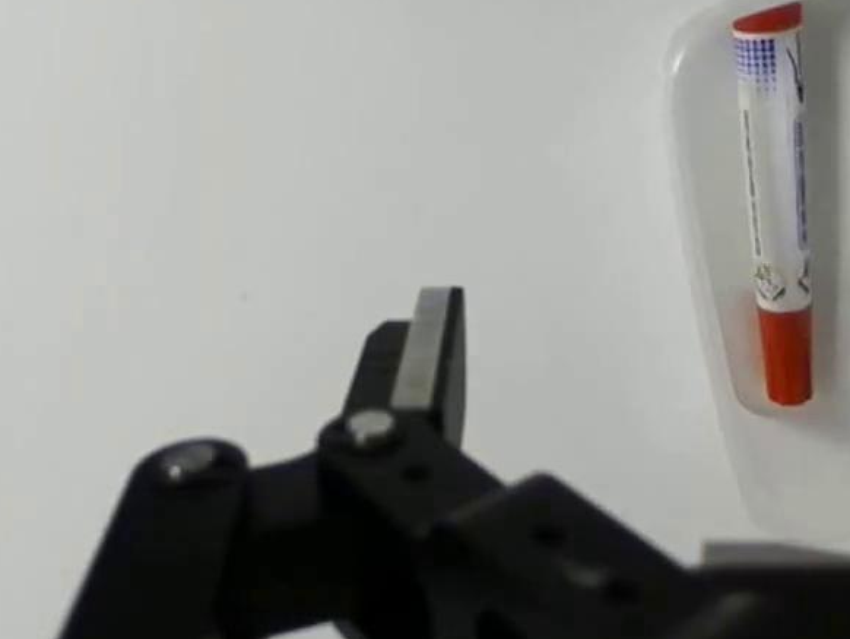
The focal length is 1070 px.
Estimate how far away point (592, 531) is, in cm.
9.5
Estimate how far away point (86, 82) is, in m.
0.294
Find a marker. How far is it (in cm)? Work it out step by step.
Pixel: (777, 176)
Opposite edges: (766, 8), (781, 406)
Apparent size = √((781 − 766)² + (406 − 8)²) = 398 px
Real size ≈ 12.5 cm
Distance from the camera = focal length × real size / apparent size = 1070 × 12.5 / 398 = 33.6 cm
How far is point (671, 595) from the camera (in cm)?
8.8
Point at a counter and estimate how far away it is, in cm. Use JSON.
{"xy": [316, 44], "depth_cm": 29.8}
